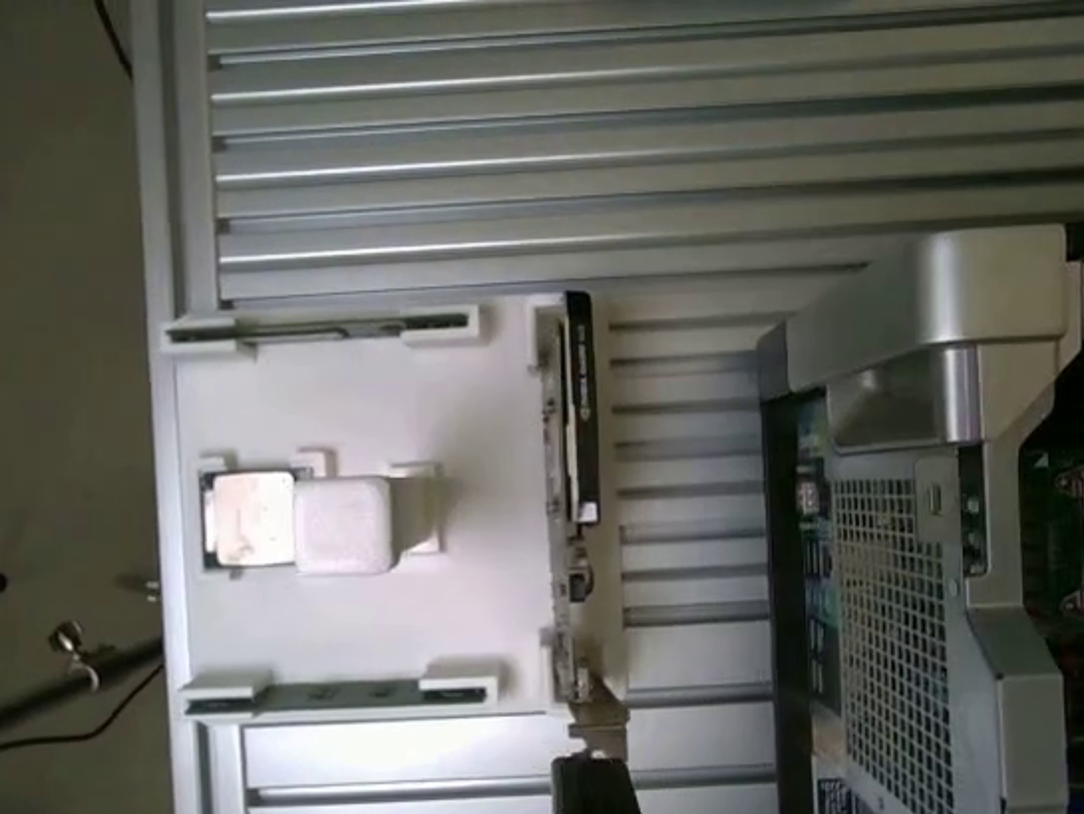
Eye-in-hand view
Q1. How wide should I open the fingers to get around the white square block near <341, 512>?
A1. 1.1 in

